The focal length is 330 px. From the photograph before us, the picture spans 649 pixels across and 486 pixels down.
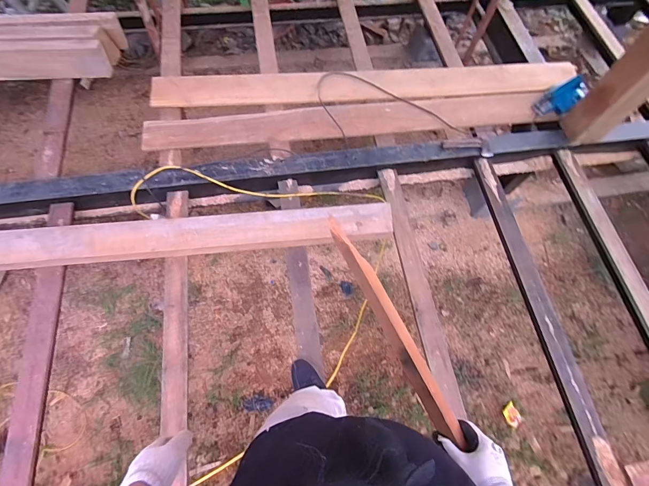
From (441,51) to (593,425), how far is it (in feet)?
6.694

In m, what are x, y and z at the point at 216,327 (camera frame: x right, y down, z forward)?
(-0.724, 0.564, 2.235)

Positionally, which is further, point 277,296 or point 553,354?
point 277,296

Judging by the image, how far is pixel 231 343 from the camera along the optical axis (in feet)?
7.173

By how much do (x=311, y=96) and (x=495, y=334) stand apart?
6.450 feet

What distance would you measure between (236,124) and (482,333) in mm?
2057

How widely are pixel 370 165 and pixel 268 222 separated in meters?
0.560

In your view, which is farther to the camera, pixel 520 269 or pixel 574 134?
pixel 574 134

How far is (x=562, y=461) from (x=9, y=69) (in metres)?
3.913

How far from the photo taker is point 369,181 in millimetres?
1785

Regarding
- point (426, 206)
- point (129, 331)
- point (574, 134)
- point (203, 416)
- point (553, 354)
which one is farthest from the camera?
point (426, 206)

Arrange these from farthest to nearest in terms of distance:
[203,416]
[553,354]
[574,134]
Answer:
[203,416]
[574,134]
[553,354]

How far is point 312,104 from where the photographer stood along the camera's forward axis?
1.675m

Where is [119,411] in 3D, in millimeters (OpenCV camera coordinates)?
(-1237, 1021, 2018)

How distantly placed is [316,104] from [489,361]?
195.0cm

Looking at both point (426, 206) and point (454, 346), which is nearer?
point (454, 346)

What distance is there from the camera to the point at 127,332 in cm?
221.6

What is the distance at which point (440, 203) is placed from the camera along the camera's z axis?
2707 millimetres

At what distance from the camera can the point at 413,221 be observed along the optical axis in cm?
264.7

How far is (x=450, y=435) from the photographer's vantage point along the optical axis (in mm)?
561

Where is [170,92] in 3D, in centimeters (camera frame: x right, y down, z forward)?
(-79.8, -77.7, 172.6)

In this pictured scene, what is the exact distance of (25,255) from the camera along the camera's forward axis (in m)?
1.426

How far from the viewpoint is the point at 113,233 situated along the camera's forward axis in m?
1.426
